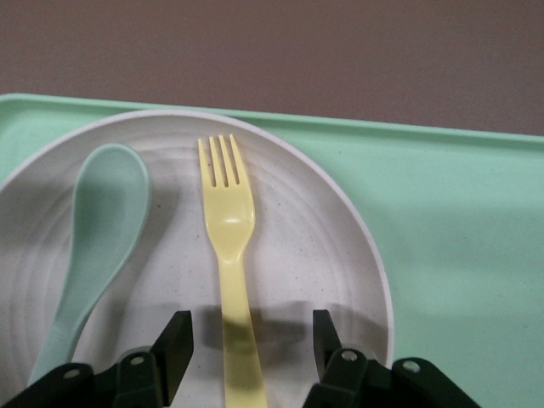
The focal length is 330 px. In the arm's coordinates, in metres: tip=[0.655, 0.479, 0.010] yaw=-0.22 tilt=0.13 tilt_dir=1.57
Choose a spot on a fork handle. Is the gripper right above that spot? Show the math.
Fork handle: pixel (239, 341)
Where the gripper would land: (252, 325)
Error right in the image ≈ -0.006 m
Error up in the image ≈ -0.004 m
Image right, in the arm's axes = (cos(yaw), sin(yaw)) = (cos(-0.22), sin(-0.22)) = (0.976, -0.218)
Image up, in the arm's axes = (-sin(yaw), cos(yaw)) = (0.218, 0.976)
Move = error right · image right + error up · image up = -0.006 · (0.976, -0.218) + (-0.004) · (0.218, 0.976) = (-0.007, -0.003) m
Target = tip + move = (0.655, 0.479) + (-0.007, -0.003) = (0.648, 0.476) m
Distance to move = √((-0.007)² + (-0.003)²) = 0.008 m
Lined up (within 0.02 m)? 0.008 < 0.02, so yes
